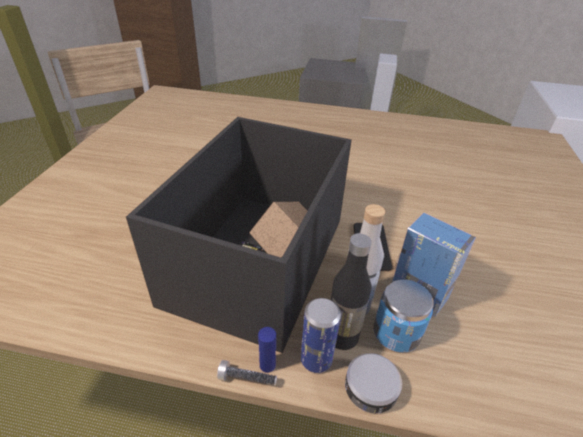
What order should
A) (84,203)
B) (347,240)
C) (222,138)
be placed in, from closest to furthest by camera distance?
(222,138), (347,240), (84,203)

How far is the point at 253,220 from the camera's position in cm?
93.9

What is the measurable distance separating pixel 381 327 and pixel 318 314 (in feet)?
0.509

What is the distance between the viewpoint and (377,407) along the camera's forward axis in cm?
58.4

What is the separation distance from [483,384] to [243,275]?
0.430 metres

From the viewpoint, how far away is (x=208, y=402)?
1.445m

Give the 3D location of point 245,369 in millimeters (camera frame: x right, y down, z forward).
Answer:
(-74, 240, 628)

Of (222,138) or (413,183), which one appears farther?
(413,183)

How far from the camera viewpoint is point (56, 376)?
59.06 inches

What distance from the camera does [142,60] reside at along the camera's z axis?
2016 millimetres

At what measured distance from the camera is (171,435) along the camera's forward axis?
135.4cm

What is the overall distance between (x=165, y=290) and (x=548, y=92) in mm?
1547

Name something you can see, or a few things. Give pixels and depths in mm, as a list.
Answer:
- bolt [243,373]: 621 mm
- box [278,226]: 755 mm
- jar [403,315]: 623 mm
- cylinder [267,349]: 601 mm

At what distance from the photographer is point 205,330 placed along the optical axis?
70.5 cm

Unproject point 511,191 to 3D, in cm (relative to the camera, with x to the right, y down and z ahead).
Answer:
(60.0, -7.4, 107.4)

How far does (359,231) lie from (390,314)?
0.298 m

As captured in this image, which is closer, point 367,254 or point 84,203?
point 367,254

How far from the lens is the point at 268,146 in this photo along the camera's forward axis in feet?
2.900
